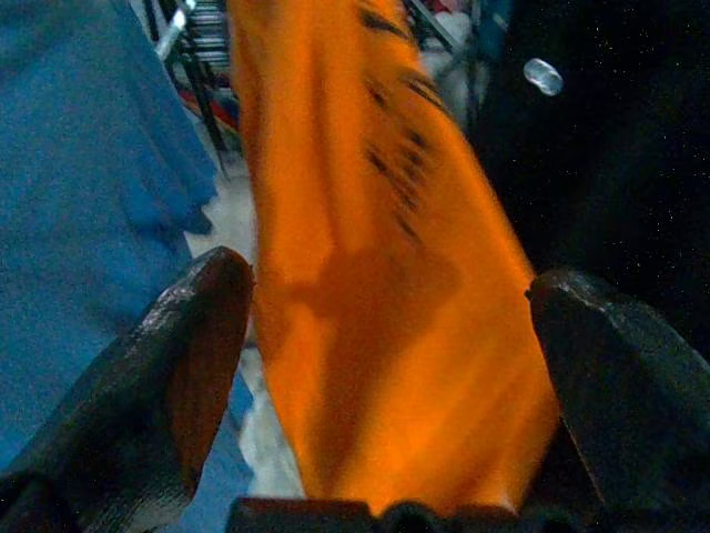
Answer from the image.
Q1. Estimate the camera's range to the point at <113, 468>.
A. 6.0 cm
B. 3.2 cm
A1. A

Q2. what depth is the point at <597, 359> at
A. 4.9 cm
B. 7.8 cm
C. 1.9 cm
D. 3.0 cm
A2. B

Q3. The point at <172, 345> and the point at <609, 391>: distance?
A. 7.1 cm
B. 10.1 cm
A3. A

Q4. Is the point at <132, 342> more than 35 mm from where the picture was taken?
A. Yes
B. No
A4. A

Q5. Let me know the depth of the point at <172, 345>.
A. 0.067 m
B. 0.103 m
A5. A

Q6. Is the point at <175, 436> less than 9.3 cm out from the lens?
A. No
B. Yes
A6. B

